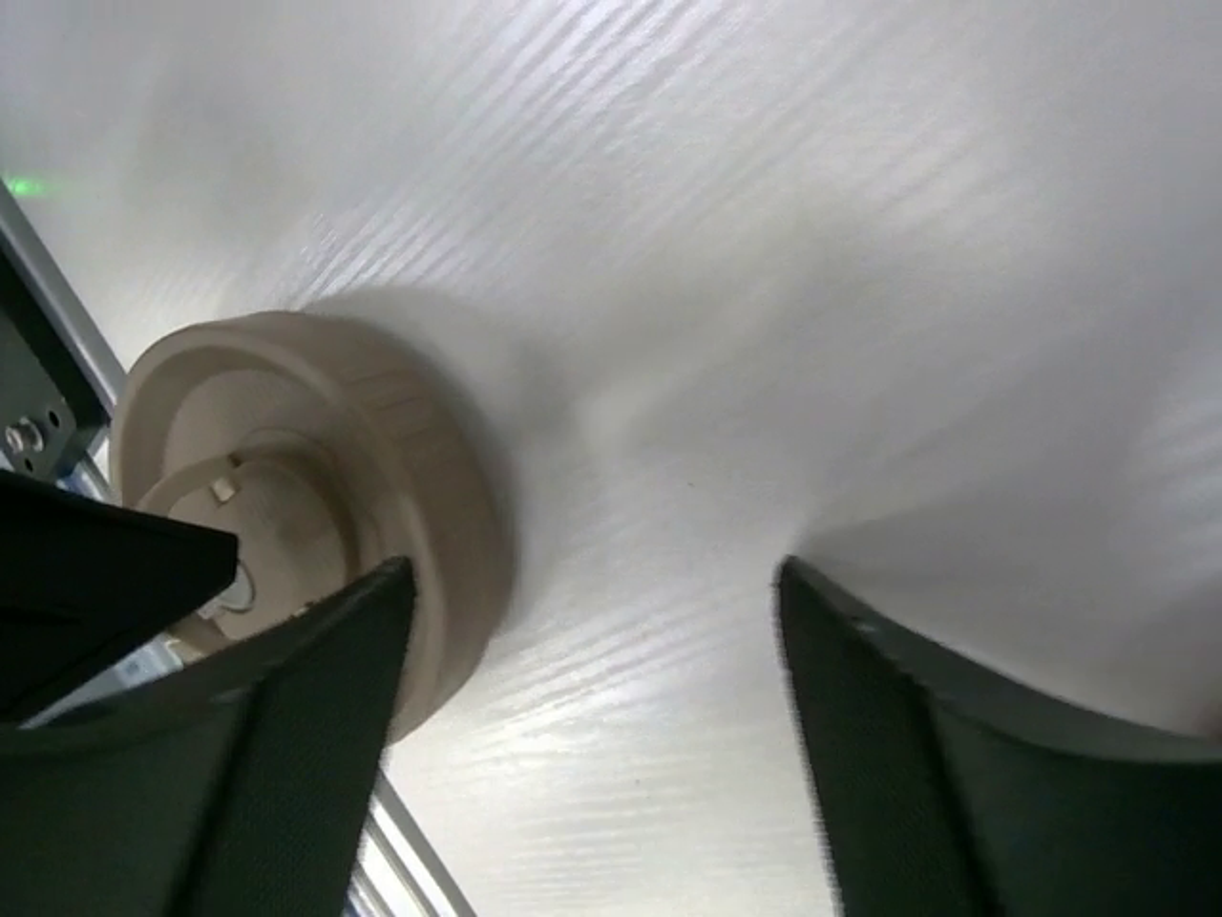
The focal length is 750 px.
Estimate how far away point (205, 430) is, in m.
0.193
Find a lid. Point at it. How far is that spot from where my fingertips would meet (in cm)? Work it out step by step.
Where the fingertips would meet: pixel (591, 566), depth ≈ 14.9 cm
Lid: pixel (306, 478), depth ≈ 17.4 cm
Forward = object depth - fingertip depth = 17.4 - 14.9 = 2.5 cm
Right of the fingertips ≈ -6.7 cm
Down from the fingertips ≈ -1.7 cm
Total distance = √(forward² + right² + down²) = √(2.5² + (-6.7)² + (-1.7)²) = 7.4 cm
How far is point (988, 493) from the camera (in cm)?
12.8
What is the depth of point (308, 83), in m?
0.170
